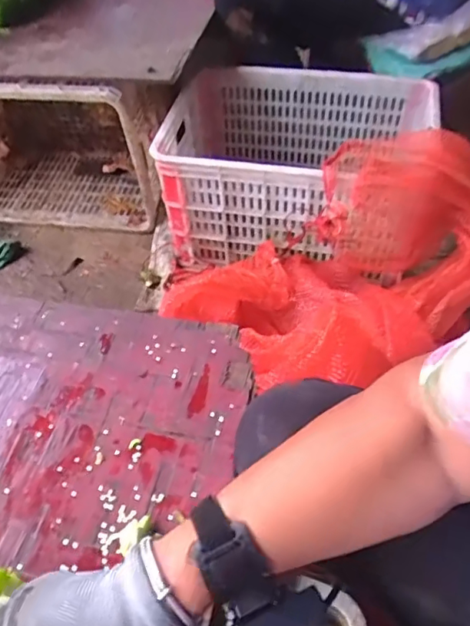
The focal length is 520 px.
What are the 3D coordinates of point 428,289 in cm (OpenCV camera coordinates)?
(33.0, -4.0, 88.5)

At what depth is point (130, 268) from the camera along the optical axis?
113.2 centimetres

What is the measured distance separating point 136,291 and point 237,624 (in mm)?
858

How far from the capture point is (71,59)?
1.004 metres

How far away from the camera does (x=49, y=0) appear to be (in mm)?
1262

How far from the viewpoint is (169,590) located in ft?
0.993

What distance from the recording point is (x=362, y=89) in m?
1.148

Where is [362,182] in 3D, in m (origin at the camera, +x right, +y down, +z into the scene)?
(0.215, -0.222, 0.875)

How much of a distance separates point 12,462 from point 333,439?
1.134 ft

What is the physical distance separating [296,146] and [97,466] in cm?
98.0

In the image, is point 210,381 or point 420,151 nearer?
point 210,381

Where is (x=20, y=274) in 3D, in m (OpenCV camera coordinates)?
(-0.474, -0.086, 1.144)

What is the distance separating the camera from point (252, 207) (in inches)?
38.80

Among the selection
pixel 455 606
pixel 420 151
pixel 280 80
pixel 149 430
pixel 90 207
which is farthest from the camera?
pixel 90 207

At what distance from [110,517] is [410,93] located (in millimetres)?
1056

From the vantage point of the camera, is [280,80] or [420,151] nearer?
[420,151]

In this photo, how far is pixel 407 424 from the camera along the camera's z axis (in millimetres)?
306

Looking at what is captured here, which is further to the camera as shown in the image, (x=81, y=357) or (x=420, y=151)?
(x=420, y=151)

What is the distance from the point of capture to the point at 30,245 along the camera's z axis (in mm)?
1195

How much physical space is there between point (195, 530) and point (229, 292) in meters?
0.605

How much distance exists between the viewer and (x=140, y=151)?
1.124 metres

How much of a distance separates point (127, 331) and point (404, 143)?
62.2 centimetres

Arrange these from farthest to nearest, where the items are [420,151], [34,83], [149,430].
[34,83]
[420,151]
[149,430]
